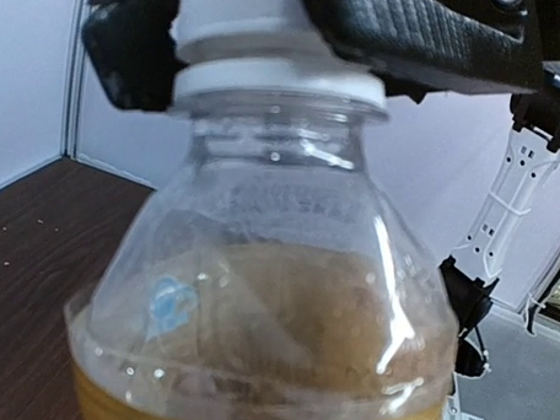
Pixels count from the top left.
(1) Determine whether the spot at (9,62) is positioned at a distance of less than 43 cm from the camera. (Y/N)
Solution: N.
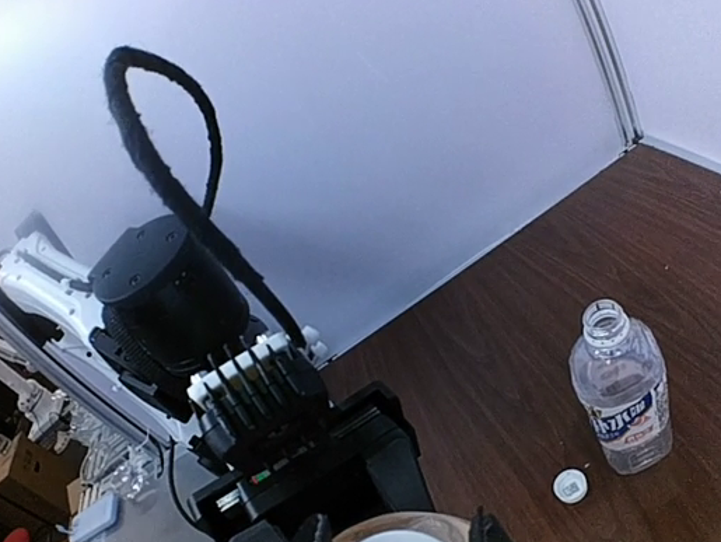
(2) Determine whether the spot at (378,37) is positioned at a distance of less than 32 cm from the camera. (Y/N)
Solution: N.
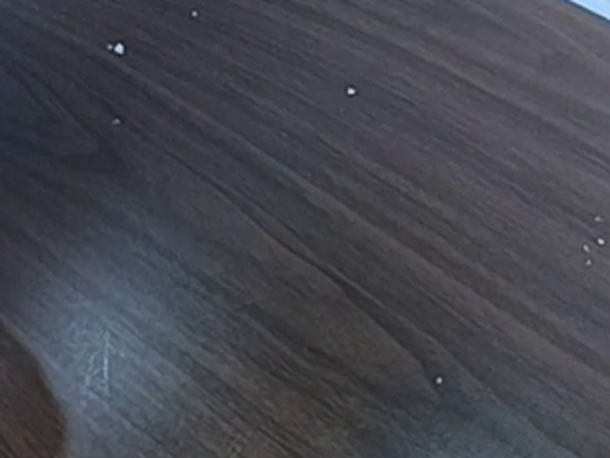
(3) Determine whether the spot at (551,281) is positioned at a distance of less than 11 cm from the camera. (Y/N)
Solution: N.
